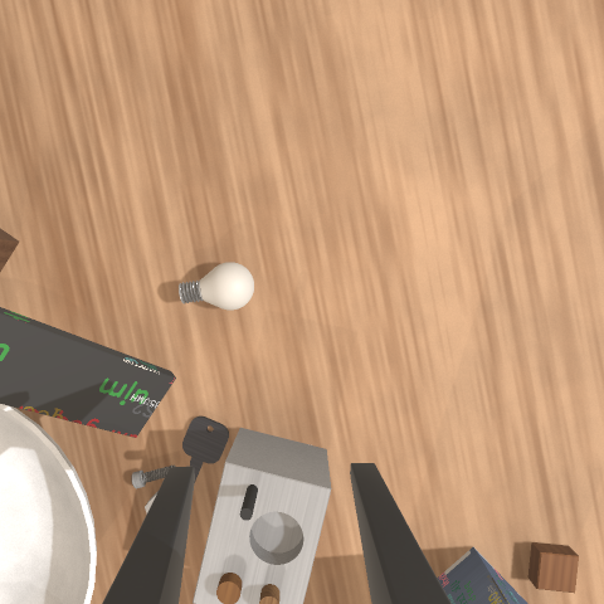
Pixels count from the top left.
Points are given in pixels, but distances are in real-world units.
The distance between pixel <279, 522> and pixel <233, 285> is 12.0 cm.
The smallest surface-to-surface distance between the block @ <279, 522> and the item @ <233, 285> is 6.8 cm.
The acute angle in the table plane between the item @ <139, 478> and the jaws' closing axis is 15°.
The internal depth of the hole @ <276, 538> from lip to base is 1.1 cm.
